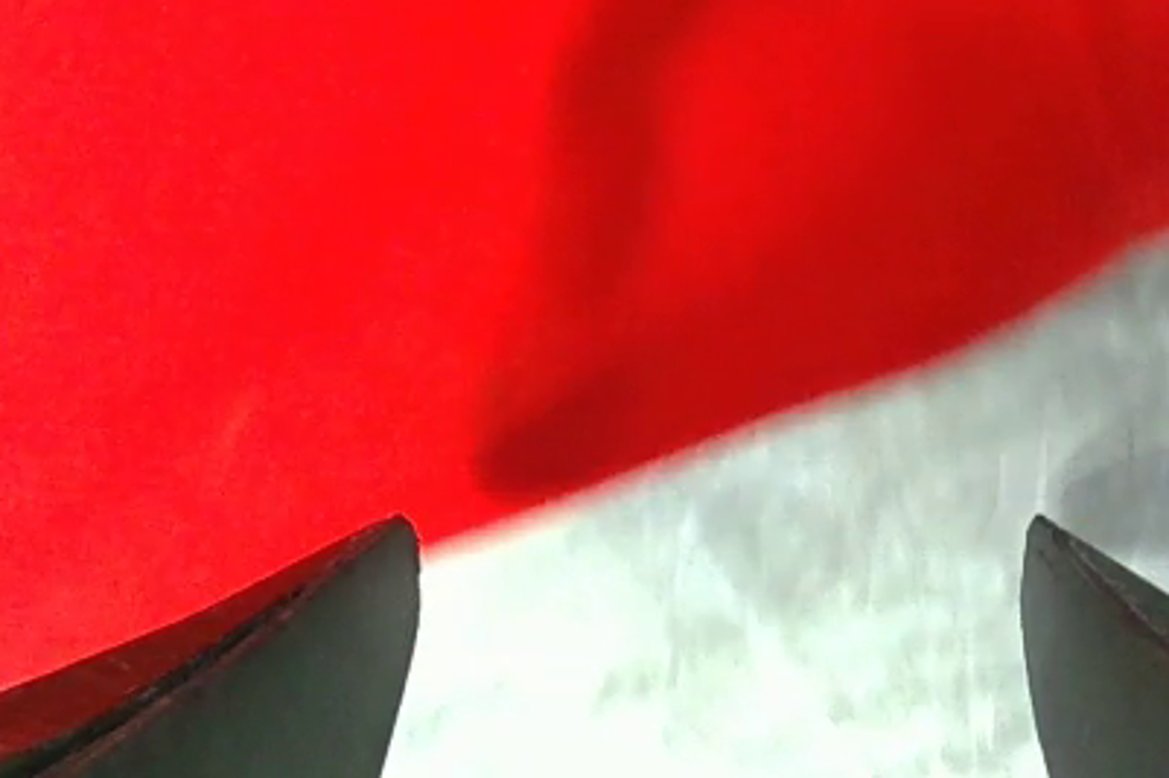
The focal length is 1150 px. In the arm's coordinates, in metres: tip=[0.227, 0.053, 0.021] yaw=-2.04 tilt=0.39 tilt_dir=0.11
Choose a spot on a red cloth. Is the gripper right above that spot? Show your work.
Red cloth: at (339, 123)
Spot straight below the gripper: (738, 491)
Offset right in the image ~ -0.049 m
Offset up in the image ~ 0.051 m
Image right, in the arm's axes = (cos(yaw), sin(yaw)) = (cos(-2.04), sin(-2.04)) = (-0.452, -0.892)
Image up, in the arm's axes = (-sin(yaw), cos(yaw)) = (0.892, -0.452)
Move = offset right * image right + offset up * image up = -0.049 * (-0.452, -0.892) + 0.051 * (0.892, -0.452) = (0.068, 0.021) m
New position = tip + move = (0.227, 0.053) + (0.068, 0.021) = (0.295, 0.074) m
Length of the move = sqrt(0.068**2 + 0.021**2) = 0.071 m
Lined up (within 0.02 m)? 0.071 >= 0.02, so no
